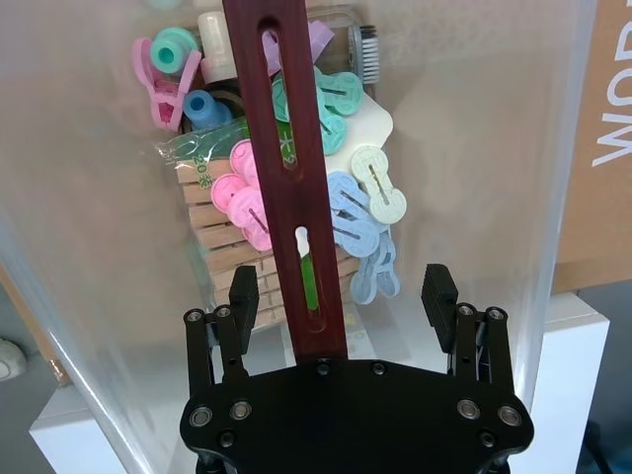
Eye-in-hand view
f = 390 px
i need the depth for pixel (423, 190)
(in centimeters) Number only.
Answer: 30.0
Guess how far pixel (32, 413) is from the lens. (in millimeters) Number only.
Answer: 968
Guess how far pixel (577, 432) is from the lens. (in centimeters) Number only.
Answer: 38.8
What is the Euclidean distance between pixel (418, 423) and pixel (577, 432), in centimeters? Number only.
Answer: 39.8
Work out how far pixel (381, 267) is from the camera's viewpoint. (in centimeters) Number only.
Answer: 28.5
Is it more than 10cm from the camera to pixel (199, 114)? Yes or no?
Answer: Yes
